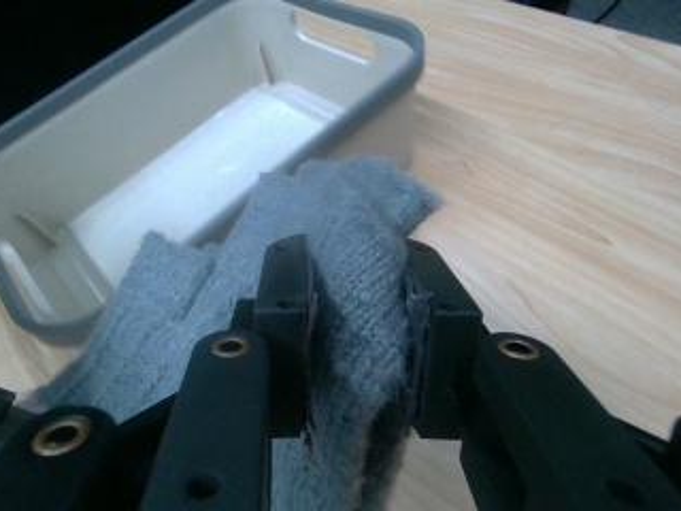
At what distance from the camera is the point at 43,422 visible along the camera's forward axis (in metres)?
0.054

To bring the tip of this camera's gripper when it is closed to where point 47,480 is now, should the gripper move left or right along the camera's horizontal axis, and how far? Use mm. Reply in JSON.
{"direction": "left", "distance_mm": 30}

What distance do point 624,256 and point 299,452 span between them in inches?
9.75

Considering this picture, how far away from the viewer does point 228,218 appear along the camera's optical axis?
0.213 m

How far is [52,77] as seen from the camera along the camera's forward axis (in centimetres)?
106.7

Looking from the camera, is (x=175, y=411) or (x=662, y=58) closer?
(x=175, y=411)

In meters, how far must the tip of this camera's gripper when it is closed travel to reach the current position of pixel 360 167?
0.051

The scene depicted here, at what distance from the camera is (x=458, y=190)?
316 millimetres

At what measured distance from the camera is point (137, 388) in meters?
0.116

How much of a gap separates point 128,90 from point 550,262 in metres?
0.311

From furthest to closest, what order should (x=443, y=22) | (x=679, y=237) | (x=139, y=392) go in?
(x=443, y=22) → (x=679, y=237) → (x=139, y=392)

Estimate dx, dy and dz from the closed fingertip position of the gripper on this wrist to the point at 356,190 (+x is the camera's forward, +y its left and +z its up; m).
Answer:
(0.018, -0.005, 0.025)

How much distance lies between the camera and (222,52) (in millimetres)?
374

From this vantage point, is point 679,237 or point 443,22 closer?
point 679,237

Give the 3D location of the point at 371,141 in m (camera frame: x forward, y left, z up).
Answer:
(0.272, -0.017, 0.066)

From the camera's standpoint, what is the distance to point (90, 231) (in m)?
0.340

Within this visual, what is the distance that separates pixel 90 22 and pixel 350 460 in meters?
1.297

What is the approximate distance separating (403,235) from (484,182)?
0.722 ft

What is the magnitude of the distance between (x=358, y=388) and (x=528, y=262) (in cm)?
22.0

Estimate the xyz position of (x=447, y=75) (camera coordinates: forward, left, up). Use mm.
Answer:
(388, -87, 148)

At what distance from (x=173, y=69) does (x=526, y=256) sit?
0.288m

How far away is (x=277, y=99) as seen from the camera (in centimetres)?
39.8

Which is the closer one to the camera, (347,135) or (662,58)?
(347,135)

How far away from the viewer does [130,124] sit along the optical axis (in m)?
0.346

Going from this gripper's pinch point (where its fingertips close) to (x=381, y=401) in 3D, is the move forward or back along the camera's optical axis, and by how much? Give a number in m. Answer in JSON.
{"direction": "back", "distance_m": 0.027}

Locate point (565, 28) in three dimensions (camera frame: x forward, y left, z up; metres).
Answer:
(0.399, -0.185, 0.189)

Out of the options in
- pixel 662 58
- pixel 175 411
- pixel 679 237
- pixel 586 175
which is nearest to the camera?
pixel 175 411
